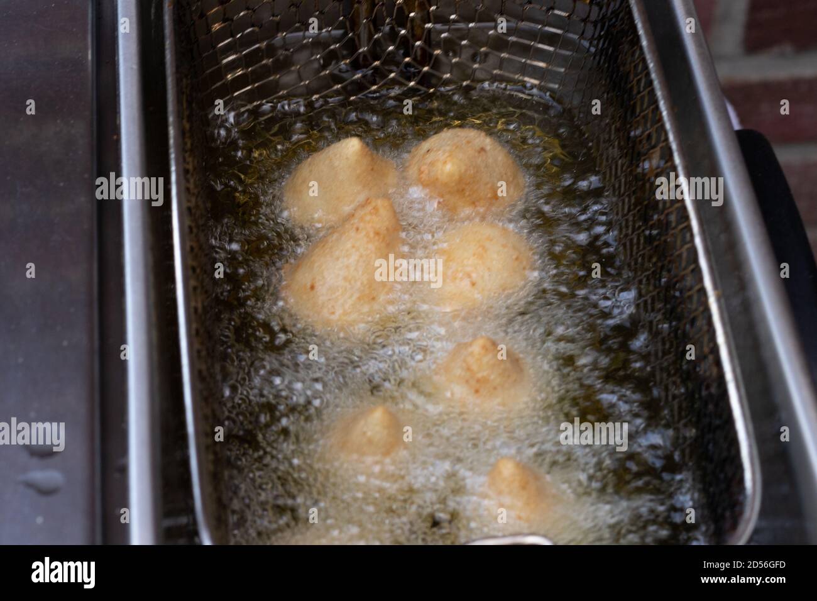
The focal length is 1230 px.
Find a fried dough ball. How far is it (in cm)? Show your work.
Location: (345, 270)
Endpoints: (307, 319), (393, 208)
Apparent span = √((393 - 307)² + (319 - 208)²) = 140 px
True span ≈ 6.2 cm
Depth = focal length · true span / apparent span = 1230 · 6.2 / 140 = 54.5 cm
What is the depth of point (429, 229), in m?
0.57
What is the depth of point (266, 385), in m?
0.52
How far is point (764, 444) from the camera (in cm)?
46.7
